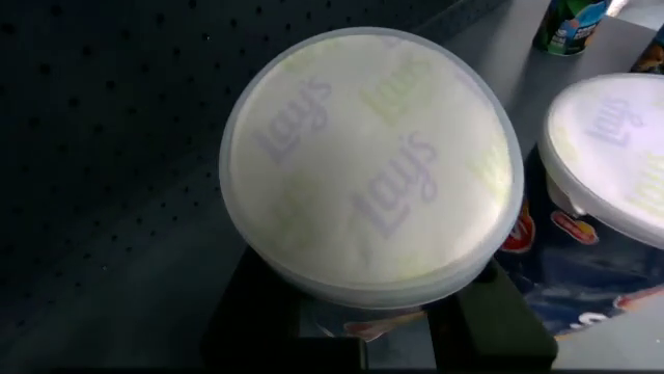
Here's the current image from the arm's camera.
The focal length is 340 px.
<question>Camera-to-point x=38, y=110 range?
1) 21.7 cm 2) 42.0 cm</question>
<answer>1)</answer>
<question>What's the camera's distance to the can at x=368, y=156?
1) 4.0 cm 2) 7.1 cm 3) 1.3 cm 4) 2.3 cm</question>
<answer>2)</answer>
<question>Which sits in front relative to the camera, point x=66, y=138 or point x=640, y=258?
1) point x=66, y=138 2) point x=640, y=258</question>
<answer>2)</answer>
